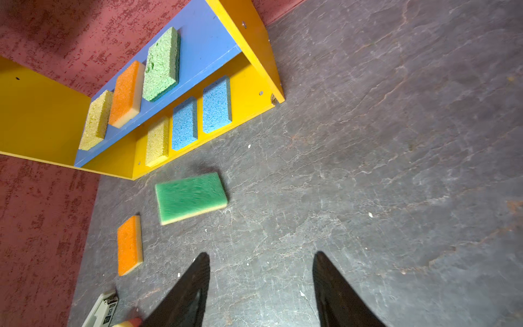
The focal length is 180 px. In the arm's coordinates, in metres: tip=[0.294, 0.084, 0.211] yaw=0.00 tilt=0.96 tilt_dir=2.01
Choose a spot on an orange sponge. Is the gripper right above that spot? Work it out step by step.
Orange sponge: at (126, 98)
Spot straight below the gripper: (333, 247)
Error right in the image ≈ -0.300 m
Error up in the image ≈ 0.235 m
Image right, in the arm's axes = (cos(yaw), sin(yaw)) = (cos(0.00), sin(0.00)) = (1.000, 0.000)
Image up, in the arm's axes = (-sin(yaw), cos(yaw)) = (0.000, 1.000)
Move = error right · image right + error up · image up = -0.300 · (1.000, 0.000) + 0.235 · (0.000, 1.000) = (-0.300, 0.235) m
Goal = tip + move = (0.294, 0.084) + (-0.300, 0.235) = (-0.006, 0.319) m
Distance to move = √((-0.300)² + 0.235²) = 0.381 m
Lined up (within 0.02 m)? 0.381 ≥ 0.02, so no
